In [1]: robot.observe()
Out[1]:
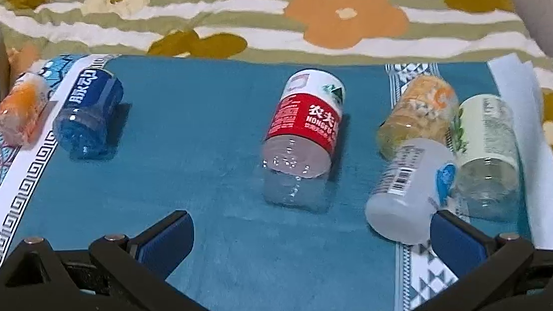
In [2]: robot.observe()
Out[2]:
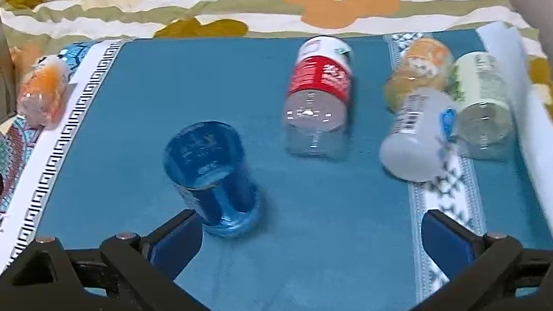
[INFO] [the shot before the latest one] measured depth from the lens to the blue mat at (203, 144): 378 millimetres
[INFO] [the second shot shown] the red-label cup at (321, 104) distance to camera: 345 millimetres
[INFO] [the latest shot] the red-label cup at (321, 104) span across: 62 millimetres
